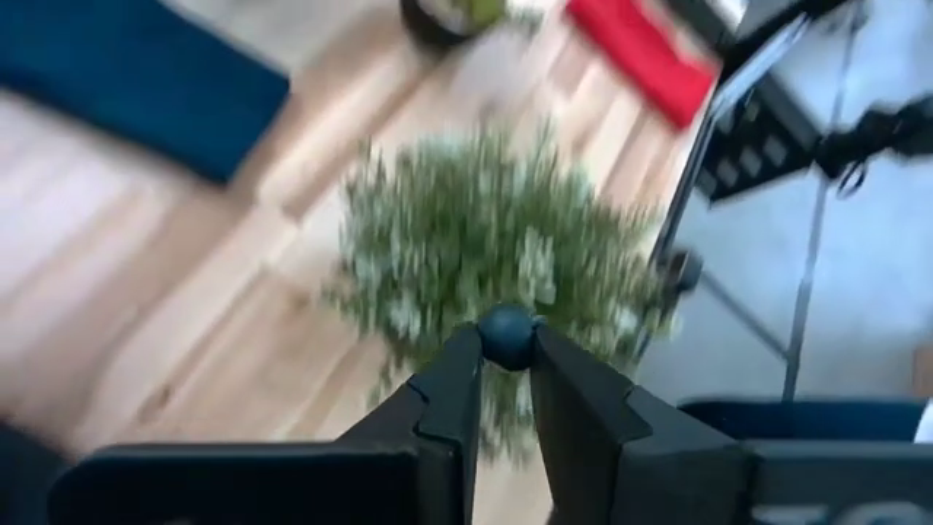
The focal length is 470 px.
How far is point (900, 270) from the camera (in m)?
3.067
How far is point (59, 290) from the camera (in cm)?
28.8
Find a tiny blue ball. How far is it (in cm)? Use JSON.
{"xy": [506, 323], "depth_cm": 10.5}
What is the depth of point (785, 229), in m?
2.515
